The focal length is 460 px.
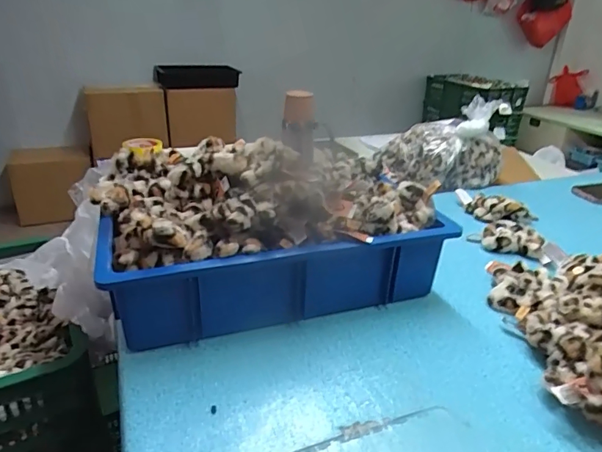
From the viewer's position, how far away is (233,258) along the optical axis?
1.673 feet

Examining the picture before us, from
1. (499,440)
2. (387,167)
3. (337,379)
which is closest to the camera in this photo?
(499,440)

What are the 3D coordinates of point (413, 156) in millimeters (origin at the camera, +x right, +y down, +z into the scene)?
(266, -165, 1076)

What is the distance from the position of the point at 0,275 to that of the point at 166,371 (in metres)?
0.505

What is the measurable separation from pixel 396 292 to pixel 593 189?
708 millimetres

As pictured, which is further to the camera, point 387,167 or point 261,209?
point 387,167

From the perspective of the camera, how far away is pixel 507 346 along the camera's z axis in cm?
56.5

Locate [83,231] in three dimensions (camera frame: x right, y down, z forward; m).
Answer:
(-0.353, 0.009, 0.739)

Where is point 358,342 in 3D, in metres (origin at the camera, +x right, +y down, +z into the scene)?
(0.069, 0.142, 0.554)

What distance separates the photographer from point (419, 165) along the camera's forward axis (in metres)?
1.043

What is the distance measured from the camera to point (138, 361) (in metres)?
0.514

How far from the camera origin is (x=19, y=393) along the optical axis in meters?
0.563

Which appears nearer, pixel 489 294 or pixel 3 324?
pixel 489 294

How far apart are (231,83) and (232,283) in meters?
2.392

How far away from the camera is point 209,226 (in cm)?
53.1

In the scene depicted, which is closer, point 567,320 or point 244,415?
point 244,415

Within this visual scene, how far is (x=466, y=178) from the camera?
3.402ft

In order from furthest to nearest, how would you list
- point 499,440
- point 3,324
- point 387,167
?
1. point 387,167
2. point 3,324
3. point 499,440

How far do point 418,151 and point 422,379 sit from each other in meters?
0.678

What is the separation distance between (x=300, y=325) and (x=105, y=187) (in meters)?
0.314

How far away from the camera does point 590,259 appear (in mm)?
655

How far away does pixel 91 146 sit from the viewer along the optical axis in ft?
7.536

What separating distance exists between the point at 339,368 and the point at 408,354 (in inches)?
3.55
